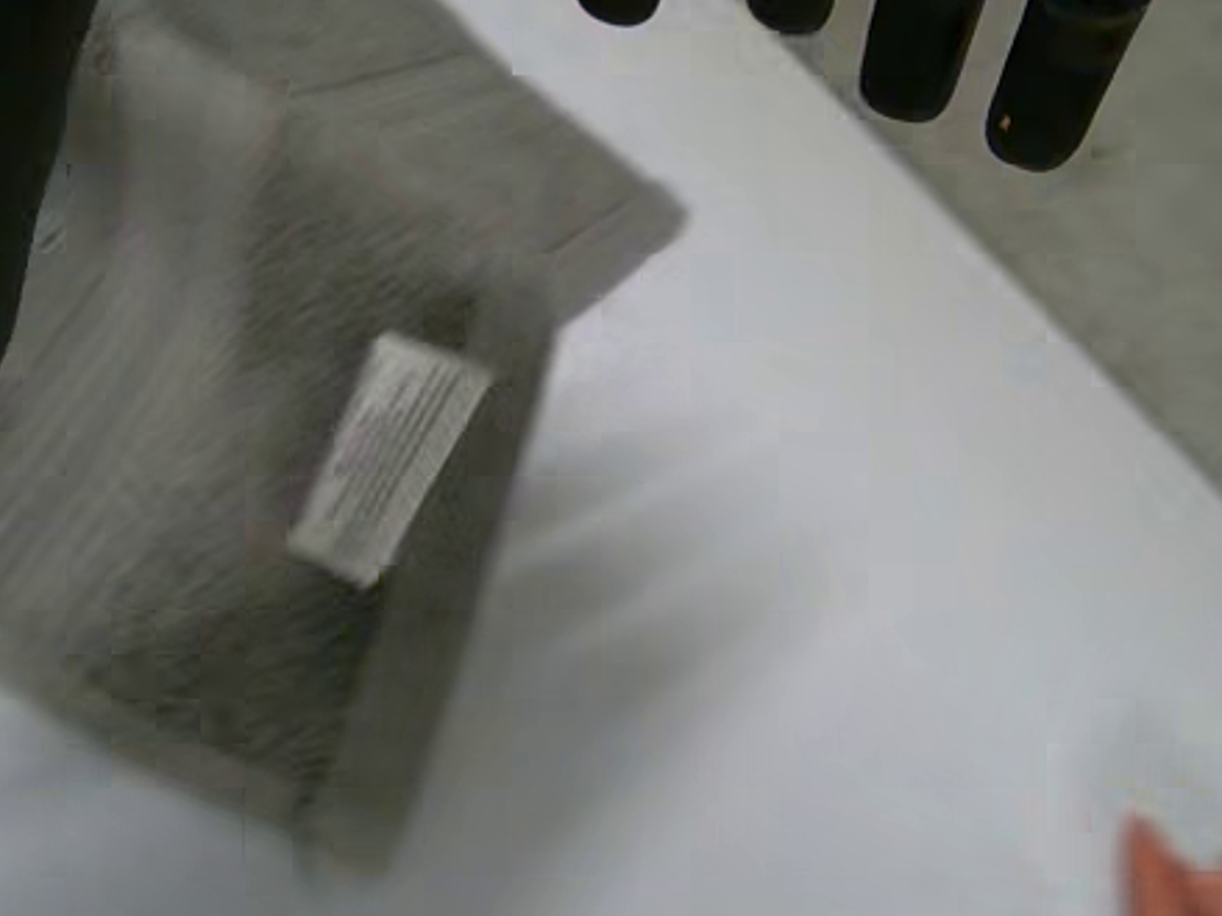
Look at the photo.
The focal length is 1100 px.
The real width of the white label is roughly 1.0 in.
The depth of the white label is 10.2 in.
